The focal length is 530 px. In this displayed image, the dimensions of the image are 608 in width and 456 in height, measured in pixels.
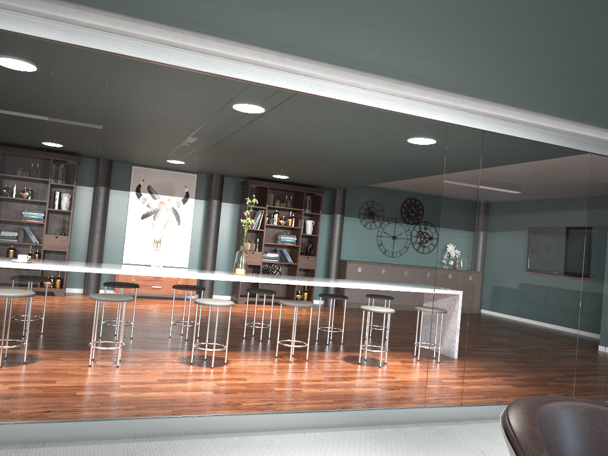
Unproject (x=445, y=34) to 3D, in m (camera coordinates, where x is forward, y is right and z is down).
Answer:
(2.37, 0.64, -0.87)

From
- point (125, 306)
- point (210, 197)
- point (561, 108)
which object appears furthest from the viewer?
point (210, 197)

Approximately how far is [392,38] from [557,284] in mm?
2225

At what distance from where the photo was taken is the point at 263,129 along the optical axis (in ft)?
15.7

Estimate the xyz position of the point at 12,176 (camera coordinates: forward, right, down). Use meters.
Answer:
(2.41, -1.34, -0.24)

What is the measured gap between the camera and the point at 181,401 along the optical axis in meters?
3.25

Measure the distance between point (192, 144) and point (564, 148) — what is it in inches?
150

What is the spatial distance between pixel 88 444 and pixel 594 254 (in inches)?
138

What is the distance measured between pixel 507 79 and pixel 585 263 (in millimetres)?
1675

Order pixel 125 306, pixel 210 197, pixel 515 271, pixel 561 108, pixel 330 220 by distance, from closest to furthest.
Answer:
pixel 561 108 → pixel 515 271 → pixel 125 306 → pixel 210 197 → pixel 330 220

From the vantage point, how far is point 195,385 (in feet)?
11.9

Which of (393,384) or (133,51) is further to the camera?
(393,384)

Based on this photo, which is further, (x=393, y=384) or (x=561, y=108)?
(x=393, y=384)

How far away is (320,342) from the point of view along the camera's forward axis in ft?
18.6

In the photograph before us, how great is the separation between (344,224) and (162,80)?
6.36 meters

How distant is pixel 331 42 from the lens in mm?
2589

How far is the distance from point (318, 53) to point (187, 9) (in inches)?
28.4

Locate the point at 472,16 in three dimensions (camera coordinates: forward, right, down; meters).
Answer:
(2.18, 0.70, -0.87)

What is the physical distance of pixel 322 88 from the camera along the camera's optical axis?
2.98 m

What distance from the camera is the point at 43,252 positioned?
2.47m

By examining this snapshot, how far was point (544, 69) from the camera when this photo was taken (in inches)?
106

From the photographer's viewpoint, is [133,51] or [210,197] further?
[210,197]

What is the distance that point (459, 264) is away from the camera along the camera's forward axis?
3.38 meters
